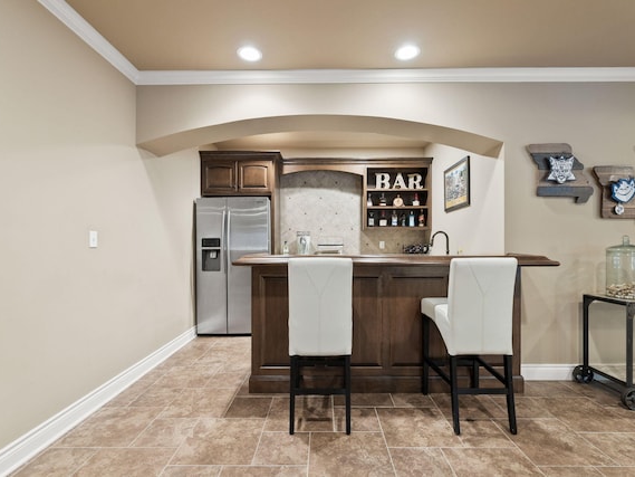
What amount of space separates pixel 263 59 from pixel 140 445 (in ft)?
9.14

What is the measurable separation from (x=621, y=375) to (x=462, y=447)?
179 centimetres

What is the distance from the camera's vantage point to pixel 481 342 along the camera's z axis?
2.13 metres

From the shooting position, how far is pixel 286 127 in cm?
316

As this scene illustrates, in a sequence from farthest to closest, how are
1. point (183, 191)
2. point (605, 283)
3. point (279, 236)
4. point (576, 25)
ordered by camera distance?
point (279, 236), point (183, 191), point (605, 283), point (576, 25)

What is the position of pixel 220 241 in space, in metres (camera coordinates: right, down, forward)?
(-1.24, 0.04, 4.30)

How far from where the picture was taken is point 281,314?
263cm

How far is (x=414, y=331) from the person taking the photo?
2641mm

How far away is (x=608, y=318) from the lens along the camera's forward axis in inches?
113

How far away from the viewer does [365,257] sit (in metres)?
2.46

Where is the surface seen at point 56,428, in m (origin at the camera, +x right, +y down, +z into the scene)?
(-1.58, 1.15, 2.03)

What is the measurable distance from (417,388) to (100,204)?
2759 millimetres

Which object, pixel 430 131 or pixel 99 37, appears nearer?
pixel 99 37

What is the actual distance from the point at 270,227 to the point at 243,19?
255cm

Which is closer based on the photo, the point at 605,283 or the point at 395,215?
the point at 605,283

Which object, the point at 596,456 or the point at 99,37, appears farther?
the point at 99,37

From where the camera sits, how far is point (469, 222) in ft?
11.9

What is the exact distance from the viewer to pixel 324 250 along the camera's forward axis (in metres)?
5.09

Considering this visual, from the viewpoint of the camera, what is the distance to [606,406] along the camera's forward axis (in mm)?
2437

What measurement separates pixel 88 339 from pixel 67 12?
6.92 ft

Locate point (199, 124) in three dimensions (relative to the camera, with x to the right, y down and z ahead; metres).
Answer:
(-1.03, -0.99, 2.93)

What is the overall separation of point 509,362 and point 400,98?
2178mm

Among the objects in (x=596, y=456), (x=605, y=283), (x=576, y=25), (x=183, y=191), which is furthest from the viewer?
(x=183, y=191)
